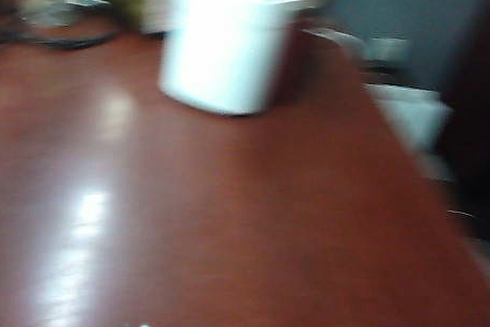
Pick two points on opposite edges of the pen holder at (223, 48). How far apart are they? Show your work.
True span ≈ 8.8 cm
Edges: (174, 29), (279, 57)
Span in the image = √((279 − 174)² + (57 − 29)²) = 109 px
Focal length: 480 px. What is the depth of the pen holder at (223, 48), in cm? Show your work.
Depth = focal length × true span / span in the image = 480 × 8.8 / 109 = 38.8 cm
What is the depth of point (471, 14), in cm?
157.0
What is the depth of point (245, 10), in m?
0.35
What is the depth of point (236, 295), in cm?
25.4
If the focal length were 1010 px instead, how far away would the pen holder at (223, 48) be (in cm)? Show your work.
Depth = focal length × true span / span in the image = 1010 × 8.8 / 109 = 81.5 cm
